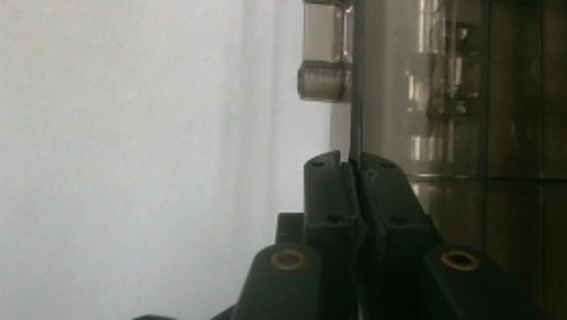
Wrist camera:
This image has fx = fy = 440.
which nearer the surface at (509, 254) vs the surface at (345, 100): The surface at (345, 100)
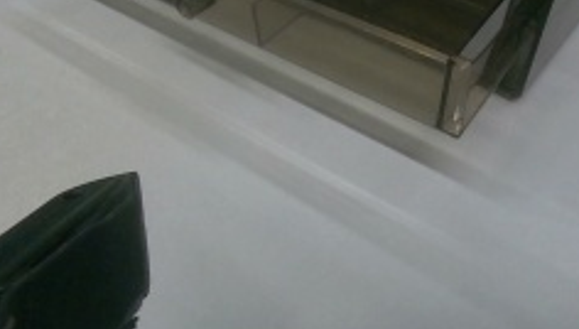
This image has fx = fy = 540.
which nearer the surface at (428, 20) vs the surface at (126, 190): The surface at (126, 190)
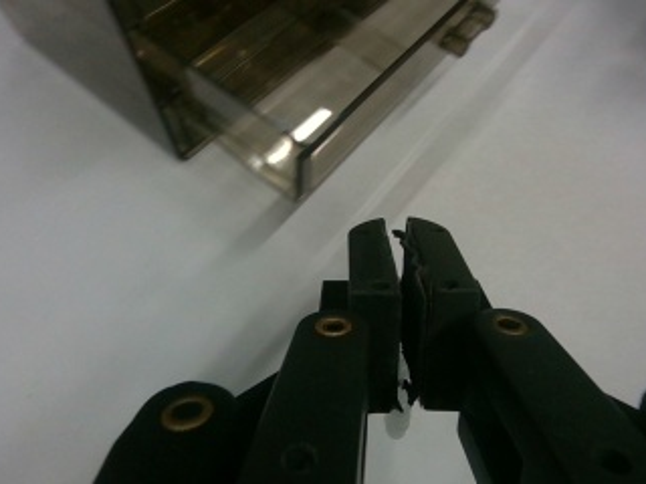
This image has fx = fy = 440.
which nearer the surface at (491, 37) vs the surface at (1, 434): The surface at (1, 434)
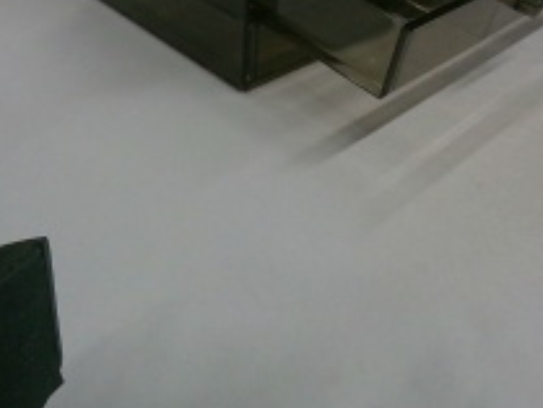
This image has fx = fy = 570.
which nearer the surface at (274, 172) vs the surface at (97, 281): The surface at (97, 281)
